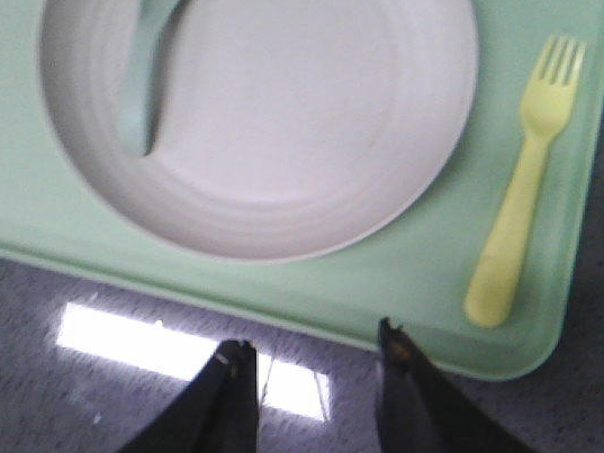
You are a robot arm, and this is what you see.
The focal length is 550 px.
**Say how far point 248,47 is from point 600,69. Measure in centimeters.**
Roughly 19.0 centimeters.

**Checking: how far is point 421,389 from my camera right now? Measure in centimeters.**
Close to 8.8 centimeters.

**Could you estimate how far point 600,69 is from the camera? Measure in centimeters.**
It's about 29.6 centimeters away.

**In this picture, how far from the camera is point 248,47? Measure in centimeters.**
Close to 31.4 centimeters.

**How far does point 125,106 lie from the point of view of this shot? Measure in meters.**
Approximately 0.303 meters.

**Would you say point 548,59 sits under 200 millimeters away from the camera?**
No

